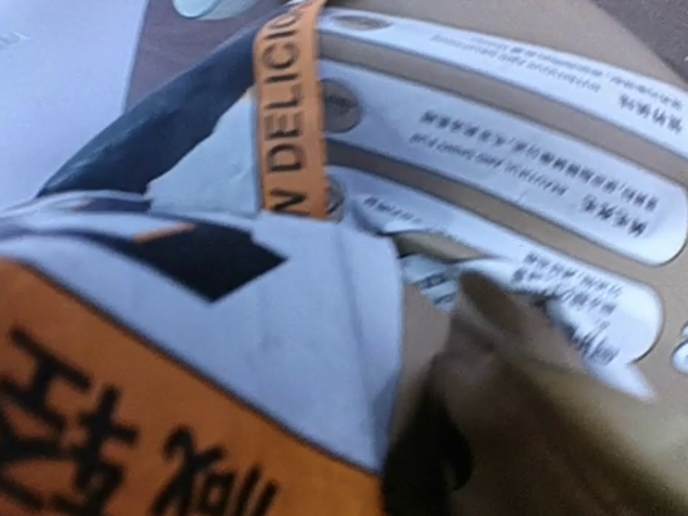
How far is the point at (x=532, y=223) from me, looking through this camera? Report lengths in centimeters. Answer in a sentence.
Relative to the camera, the point at (x=532, y=223) sits at a depth of 8.8 cm.
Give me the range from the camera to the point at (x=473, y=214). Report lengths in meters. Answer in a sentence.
Seen from the camera, the point at (x=473, y=214) lies at a depth of 0.091 m.
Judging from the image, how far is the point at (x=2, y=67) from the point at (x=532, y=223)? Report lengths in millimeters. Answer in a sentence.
The estimated distance from the point at (x=532, y=223) to the point at (x=2, y=67) is 590 mm.
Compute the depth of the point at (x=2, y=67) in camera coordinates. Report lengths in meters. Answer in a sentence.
The camera sees the point at (x=2, y=67) at a depth of 0.449 m.
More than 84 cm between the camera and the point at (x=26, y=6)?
No.
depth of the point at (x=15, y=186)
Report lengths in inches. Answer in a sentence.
The distance from the camera to the point at (x=15, y=186) is 20.4 in.
